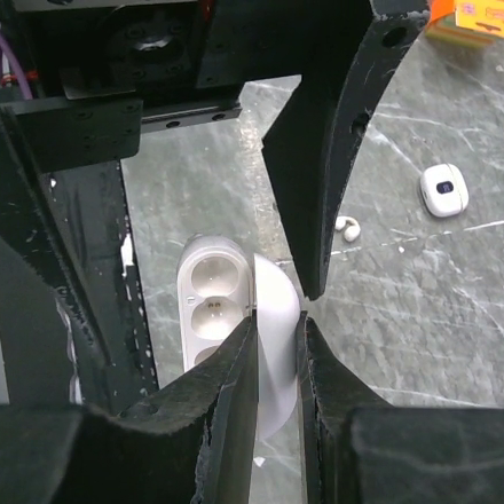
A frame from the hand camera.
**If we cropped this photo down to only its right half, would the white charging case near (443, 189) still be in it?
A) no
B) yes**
B

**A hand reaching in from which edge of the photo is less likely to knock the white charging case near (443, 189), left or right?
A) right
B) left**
B

